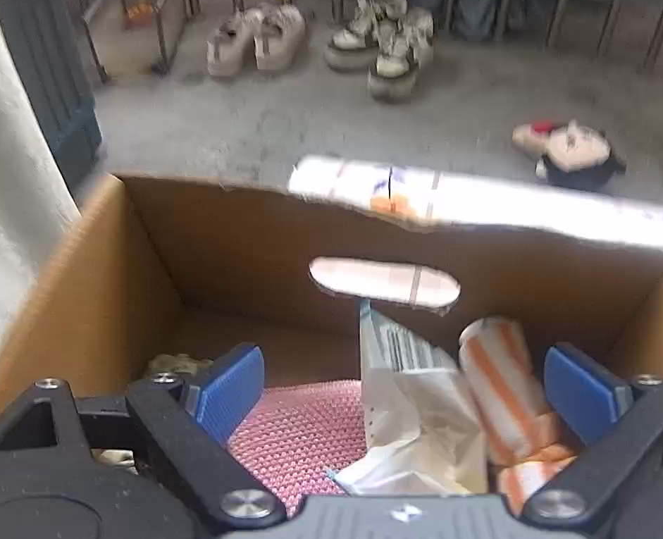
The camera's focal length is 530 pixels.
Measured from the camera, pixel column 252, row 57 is 47.7in away.
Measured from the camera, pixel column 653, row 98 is 42.8in away.
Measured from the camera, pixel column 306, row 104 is 43.0in away.
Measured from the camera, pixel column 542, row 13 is 44.8in away.
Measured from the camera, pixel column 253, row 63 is 47.2in away.
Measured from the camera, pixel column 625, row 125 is 40.4in away.
